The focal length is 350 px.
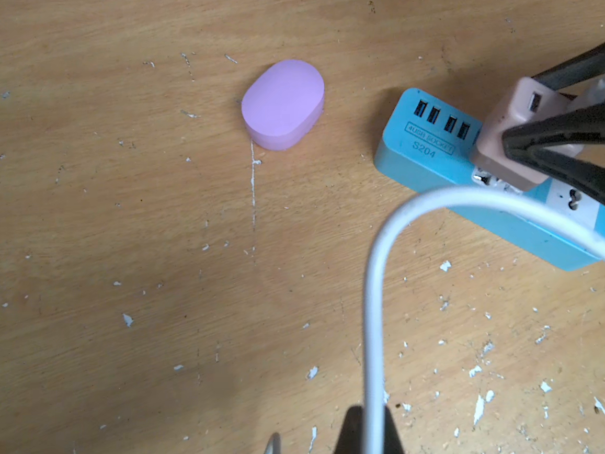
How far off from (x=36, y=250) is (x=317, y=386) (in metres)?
0.177

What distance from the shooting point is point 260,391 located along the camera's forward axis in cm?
20.3

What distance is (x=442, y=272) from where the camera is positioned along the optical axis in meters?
0.217

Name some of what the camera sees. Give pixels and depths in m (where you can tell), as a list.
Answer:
- lilac oval case (284, 103): 0.226 m
- pink USB charger (498, 144): 0.167 m
- white cable (372, 328)
- blue power strip (431, 149): 0.208 m

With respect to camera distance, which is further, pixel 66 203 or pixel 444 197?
pixel 66 203

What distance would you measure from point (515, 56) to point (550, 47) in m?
0.036

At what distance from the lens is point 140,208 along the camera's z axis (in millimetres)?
235

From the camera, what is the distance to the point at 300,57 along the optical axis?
0.266 meters

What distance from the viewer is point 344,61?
265mm

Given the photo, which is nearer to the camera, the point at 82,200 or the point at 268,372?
the point at 268,372

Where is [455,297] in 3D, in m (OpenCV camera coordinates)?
(0.098, 0.042, 0.213)

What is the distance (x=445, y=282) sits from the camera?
0.216 meters

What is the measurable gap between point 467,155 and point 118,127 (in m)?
0.225

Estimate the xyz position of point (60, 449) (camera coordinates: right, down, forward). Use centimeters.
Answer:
(-11.8, 10.4, 20.0)

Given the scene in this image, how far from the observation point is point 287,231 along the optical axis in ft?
0.748

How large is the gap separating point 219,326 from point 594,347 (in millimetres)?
236

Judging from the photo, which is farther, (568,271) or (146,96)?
(146,96)

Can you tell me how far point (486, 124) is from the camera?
0.588 feet
